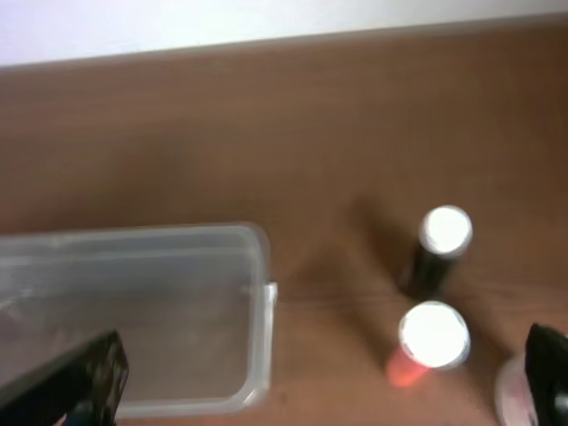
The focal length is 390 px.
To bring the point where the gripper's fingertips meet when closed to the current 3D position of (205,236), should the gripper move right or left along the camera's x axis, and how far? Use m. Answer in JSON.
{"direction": "left", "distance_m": 0.068}

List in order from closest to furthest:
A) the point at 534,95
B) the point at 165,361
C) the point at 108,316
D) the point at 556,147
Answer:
the point at 165,361 < the point at 108,316 < the point at 556,147 < the point at 534,95

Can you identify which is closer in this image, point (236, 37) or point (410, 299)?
point (410, 299)

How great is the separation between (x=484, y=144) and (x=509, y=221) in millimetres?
107

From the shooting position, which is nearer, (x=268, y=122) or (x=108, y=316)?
(x=108, y=316)

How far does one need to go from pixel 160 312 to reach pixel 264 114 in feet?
0.92

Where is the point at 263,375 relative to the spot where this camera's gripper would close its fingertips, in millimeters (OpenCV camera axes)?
(-23, 102, 230)

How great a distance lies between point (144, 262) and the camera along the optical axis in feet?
1.14

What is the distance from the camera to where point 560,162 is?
1.357 ft

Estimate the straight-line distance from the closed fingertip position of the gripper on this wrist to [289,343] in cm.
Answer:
26.7

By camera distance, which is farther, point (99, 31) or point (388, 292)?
point (99, 31)

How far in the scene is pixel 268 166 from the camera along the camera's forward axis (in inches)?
18.20

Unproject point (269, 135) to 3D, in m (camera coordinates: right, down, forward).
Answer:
(-0.018, -0.098, 0.490)

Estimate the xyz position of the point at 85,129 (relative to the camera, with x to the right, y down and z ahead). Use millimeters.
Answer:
(-268, -113, 537)

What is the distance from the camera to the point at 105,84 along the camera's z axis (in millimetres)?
586

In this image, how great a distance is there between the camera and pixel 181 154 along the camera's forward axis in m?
0.49

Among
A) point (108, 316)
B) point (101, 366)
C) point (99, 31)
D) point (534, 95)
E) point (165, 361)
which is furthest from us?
point (99, 31)

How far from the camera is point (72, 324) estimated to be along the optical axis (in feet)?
1.26

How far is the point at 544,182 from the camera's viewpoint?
15.86 inches

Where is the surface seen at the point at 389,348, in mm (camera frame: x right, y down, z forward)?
(94, 120, 334)

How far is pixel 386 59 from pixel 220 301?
0.41 metres

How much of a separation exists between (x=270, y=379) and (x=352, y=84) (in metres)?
0.39

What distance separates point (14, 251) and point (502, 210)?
18.36 inches

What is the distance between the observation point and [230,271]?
362 millimetres

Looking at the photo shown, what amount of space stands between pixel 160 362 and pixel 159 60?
45.2cm

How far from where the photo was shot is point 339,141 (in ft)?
1.54

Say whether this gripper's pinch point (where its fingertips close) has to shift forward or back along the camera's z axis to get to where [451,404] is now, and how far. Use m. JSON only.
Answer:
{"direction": "forward", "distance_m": 0.209}
